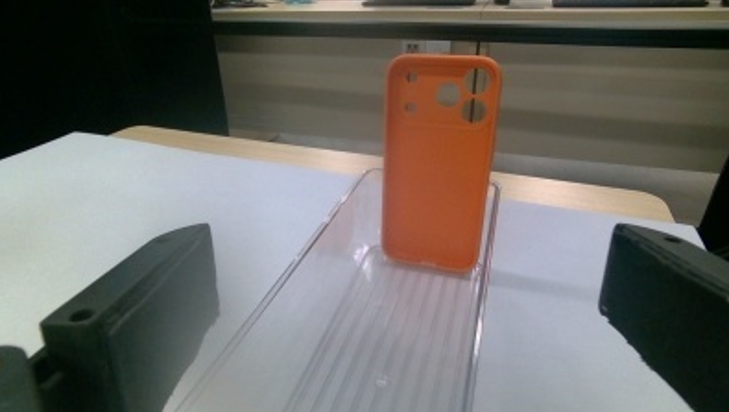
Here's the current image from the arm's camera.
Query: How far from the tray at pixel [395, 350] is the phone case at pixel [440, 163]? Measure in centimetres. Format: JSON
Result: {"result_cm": 12.9}
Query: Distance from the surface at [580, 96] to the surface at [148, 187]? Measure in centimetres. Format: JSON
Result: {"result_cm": 136.6}
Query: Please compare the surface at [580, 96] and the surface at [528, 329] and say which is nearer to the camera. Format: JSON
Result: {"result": "surface at [528, 329]"}
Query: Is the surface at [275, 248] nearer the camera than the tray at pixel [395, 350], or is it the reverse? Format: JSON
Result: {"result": "tray at pixel [395, 350]"}
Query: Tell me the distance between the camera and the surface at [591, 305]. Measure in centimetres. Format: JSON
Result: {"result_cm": 27.2}
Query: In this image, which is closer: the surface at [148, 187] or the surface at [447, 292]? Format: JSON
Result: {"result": "surface at [447, 292]"}
